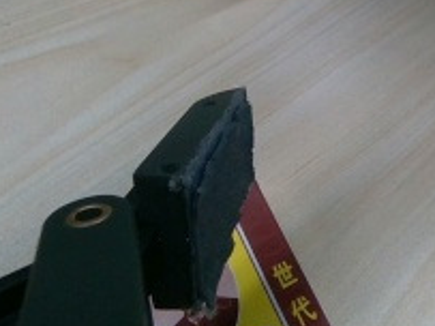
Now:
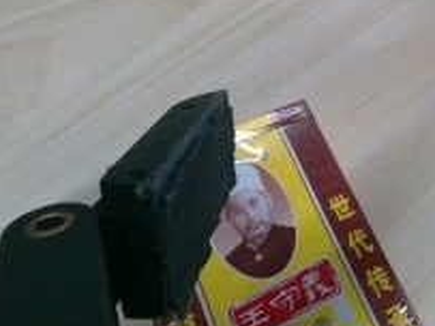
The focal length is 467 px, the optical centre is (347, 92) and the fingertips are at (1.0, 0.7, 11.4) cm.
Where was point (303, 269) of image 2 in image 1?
out of view
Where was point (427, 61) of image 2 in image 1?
[368, 118]
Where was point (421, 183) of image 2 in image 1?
[363, 241]
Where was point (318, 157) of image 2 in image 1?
[261, 224]
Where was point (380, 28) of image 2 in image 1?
[323, 87]
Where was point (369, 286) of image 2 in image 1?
out of view
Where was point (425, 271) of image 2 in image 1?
out of view
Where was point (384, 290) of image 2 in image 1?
out of view
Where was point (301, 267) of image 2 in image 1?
out of view
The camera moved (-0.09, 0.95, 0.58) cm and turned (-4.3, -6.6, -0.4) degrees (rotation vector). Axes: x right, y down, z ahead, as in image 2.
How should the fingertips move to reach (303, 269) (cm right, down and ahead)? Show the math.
In image 1: out of view, so can't triangulate
Estimated depth ≈ 12.0 cm
Right of the camera = (x - centre x) * depth / focal length = (303 - 347) * 12.0 / 467 = -1.1 cm
Down from the camera = (y - centre y) * depth / focal length = (269 - 92) * 12.0 / 467 = 4.5 cm
Offset = (right, down, depth) - fingertips = (-1.1, 4.5, 12.0) - (1.0, 0.7, 11.4) = (-2.1, 3.8, 0.6) cm
Between the fingers? no
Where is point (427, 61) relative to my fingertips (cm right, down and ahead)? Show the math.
In image 1: (368, 118)
Lens distortion: small
With the camera's turn undone = (368, 118) rotated by (4.3, 6.6, 0.4) degrees = (422, 83)
Parallax in y = 83 - 61 = 22 px
Pixels from centre = 83 - 92 = -9 px
Depth = (focal length * move down - pixels from centre * move ahead) / parallax = (467 * 0.95 - (-9) * 0.58) / 22 = (443.65 - (-5.22)) / 22 = 448.87 / 22 = 20.4 cm
Right of the camera = (x - centre x) * depth / focal length = (427 - 347) * 20.4 / 467 = 3.5 cm
Down from the camera = (y - centre y) * depth / focal length = (61 - 92) * 20.4 / 467 = -1.4 cm
Offset = (right, down, depth) - fingertips = (3.5, -1.4, 20.4) - (1.0, 0.7, 11.4) = (2.5, -2.1, 9.0) cm
Between the fingers? no
